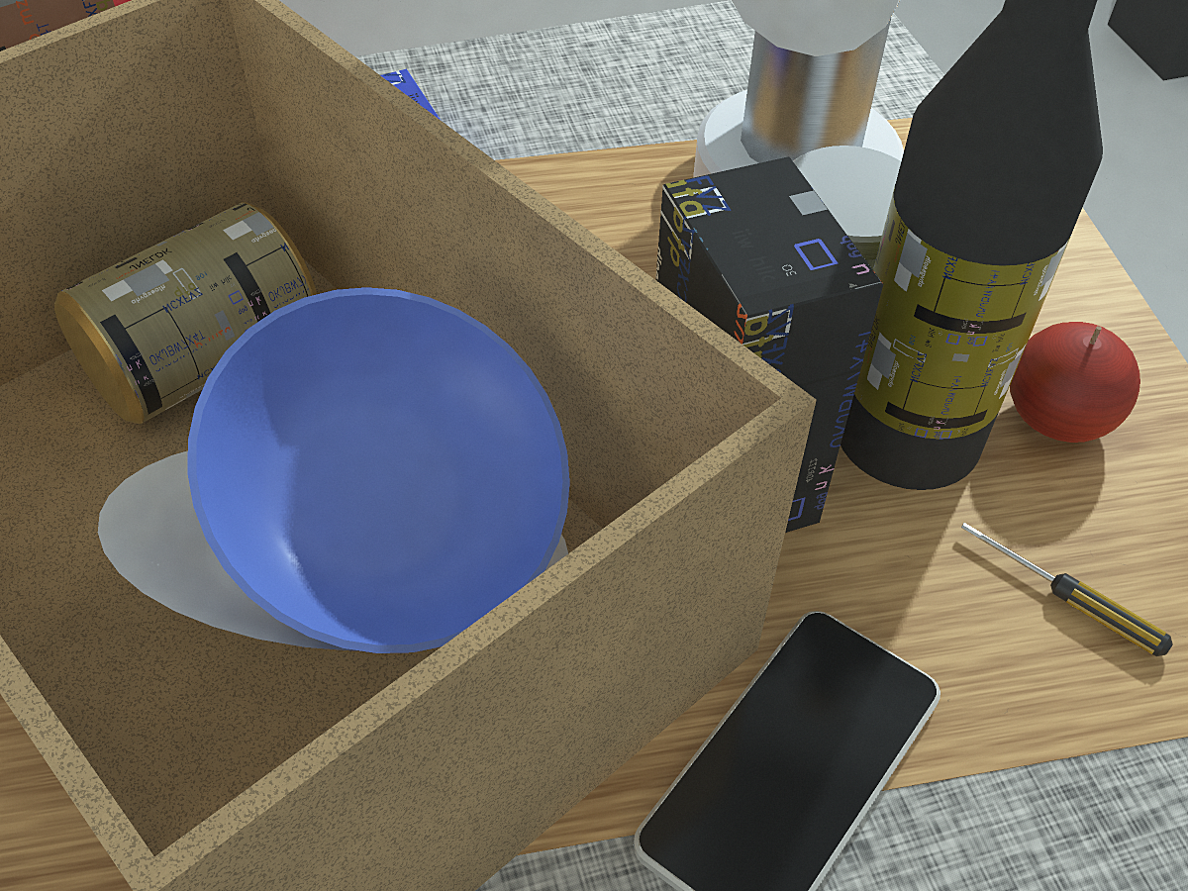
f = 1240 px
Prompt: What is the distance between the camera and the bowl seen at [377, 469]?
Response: The depth is 499 mm.

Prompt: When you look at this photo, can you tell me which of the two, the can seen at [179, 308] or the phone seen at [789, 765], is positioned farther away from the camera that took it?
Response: The more distant is the can.

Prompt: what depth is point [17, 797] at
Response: Somewhere near 511 mm.

